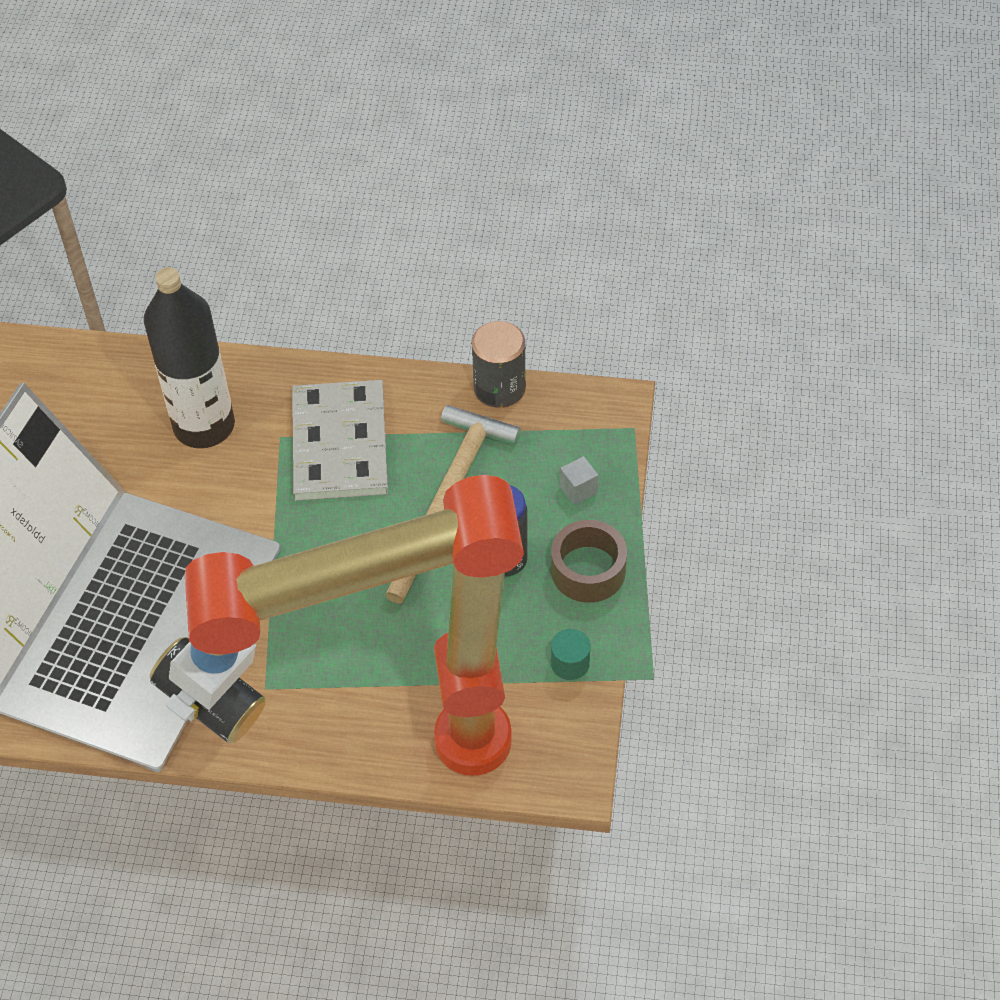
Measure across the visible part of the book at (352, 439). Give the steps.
True size ≈ 12.7 cm
Edge pixels: (293, 442), (385, 438)
Size in pixels = √((385 - 293)² + (442 - 438)²) = 92 px
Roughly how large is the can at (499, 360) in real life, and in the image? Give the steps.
True size ≈ 12.4 cm
Edge pixels: (499, 321), (499, 407)
Size in pixels = 407 - 321 = 86 px
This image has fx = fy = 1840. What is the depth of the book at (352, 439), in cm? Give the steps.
Depth = focal length · true size / size in pixels = 1840 · 12.7 / 92 = 254.0 cm
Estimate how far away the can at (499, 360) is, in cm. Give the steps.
Depth = focal length · true size / size in pixels = 1840 · 12.4 / 86 = 265.3 cm
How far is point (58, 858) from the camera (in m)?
2.953
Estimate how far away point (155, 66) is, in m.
3.995
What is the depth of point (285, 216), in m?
3.738
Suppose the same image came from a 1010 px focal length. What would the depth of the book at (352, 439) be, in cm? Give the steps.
Depth = focal length · true size / size in pixels = 1010 · 12.7 / 92 = 139.4 cm
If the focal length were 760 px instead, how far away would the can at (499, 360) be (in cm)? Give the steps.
Depth = focal length · true size / size in pixels = 760 · 12.4 / 86 = 109.6 cm
